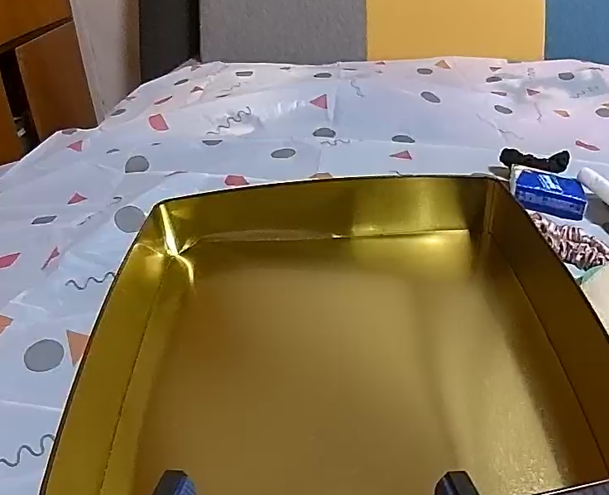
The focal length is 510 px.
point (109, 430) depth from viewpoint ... 25.9 centimetres
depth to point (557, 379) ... 27.2 centimetres
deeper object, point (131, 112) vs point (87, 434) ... point (131, 112)
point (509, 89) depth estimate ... 83.7 centimetres
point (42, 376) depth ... 30.8 centimetres
